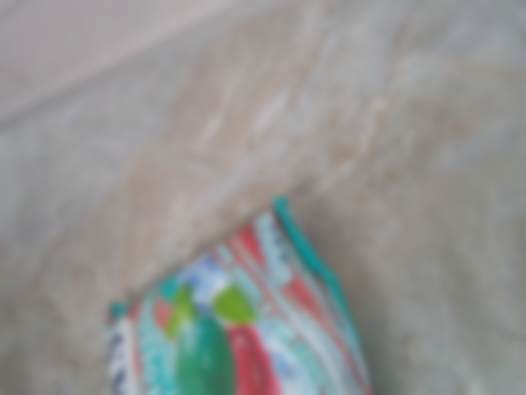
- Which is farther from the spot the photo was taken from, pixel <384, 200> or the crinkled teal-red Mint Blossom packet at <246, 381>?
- pixel <384, 200>
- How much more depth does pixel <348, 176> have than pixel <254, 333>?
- 3.1 centimetres
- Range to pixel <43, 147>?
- 38.5 centimetres
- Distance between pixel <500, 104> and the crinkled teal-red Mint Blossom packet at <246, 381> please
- 17.8 centimetres
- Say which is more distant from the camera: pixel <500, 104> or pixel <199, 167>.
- pixel <199, 167>
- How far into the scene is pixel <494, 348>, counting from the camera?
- 16.1 centimetres
